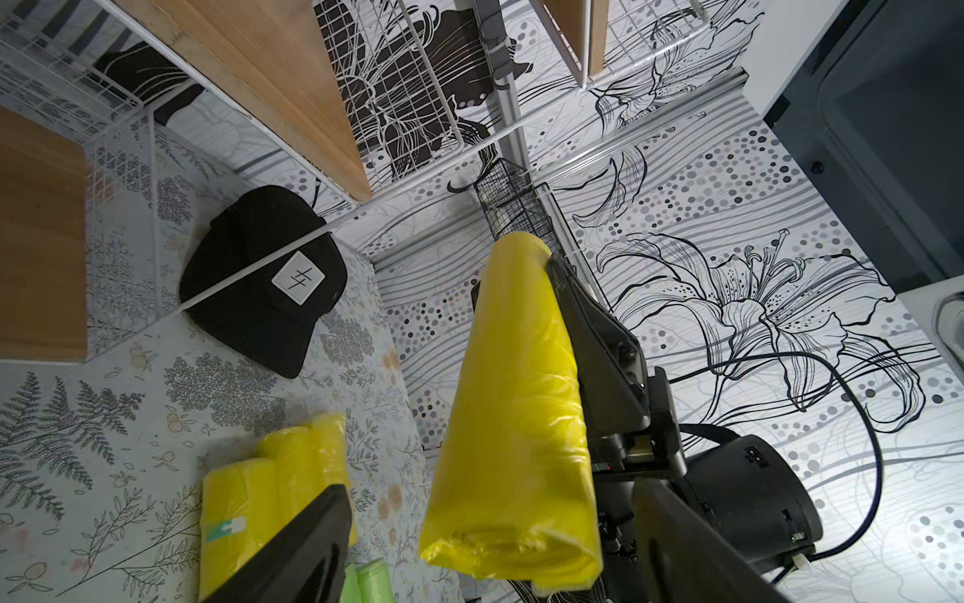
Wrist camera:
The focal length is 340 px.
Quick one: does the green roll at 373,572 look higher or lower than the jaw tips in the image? Lower
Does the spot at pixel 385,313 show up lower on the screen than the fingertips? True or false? False
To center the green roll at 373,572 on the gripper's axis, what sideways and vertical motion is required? 0.134 m left; 0.351 m down
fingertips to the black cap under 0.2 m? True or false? False
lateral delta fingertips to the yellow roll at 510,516 0.006 m right
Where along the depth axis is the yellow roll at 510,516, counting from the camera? About 0.087 m
